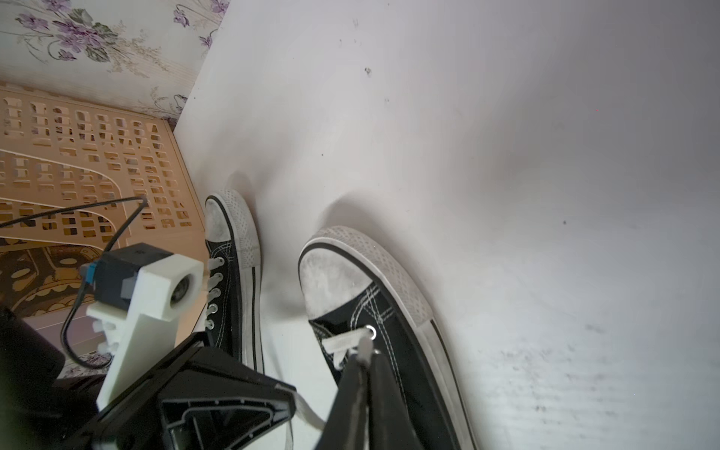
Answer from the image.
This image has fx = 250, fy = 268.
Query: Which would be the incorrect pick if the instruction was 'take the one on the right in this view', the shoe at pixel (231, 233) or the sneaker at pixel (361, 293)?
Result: the shoe
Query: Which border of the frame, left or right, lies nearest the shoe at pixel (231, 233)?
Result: left
